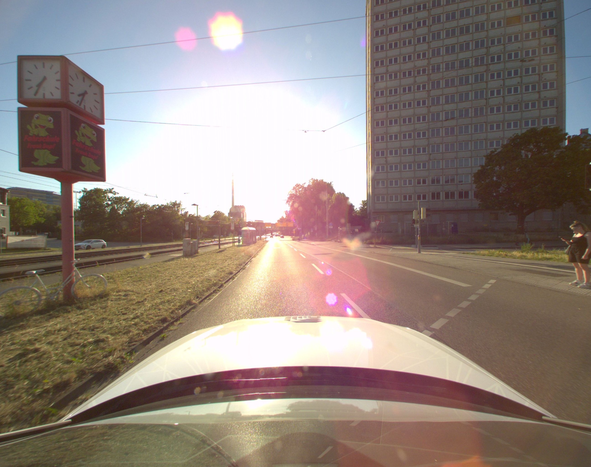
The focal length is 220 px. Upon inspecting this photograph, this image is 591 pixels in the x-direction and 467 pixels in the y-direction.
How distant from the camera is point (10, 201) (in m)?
60.2

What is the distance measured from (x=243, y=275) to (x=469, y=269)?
8.27m

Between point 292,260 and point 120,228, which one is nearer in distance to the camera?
point 292,260

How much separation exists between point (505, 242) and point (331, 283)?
2472cm

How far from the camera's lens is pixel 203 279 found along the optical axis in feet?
23.8

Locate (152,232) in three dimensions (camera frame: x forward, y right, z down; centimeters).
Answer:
(6583, -4381, 4)

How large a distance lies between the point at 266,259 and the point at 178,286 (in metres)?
7.50

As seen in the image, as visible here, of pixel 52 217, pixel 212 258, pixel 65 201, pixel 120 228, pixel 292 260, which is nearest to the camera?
pixel 65 201

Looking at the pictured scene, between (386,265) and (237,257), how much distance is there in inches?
363

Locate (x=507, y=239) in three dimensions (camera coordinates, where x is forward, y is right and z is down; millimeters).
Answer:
(22197, 20906, 707)

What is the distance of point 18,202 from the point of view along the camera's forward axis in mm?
60606

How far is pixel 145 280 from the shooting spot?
7.63 metres

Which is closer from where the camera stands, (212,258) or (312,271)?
(312,271)

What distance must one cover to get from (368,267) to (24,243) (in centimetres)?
4602

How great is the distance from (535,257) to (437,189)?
31567mm

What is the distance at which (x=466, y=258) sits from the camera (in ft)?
35.8

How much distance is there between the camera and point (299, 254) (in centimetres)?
1603

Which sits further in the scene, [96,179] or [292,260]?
[292,260]

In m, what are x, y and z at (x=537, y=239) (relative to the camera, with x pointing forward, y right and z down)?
(22.12, 23.78, 0.73)

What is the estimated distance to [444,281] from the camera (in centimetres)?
636

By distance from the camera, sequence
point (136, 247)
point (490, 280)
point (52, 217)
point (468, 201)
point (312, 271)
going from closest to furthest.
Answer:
point (490, 280) → point (312, 271) → point (136, 247) → point (468, 201) → point (52, 217)

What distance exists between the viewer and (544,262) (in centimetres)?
874

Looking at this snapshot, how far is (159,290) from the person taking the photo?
6.00m
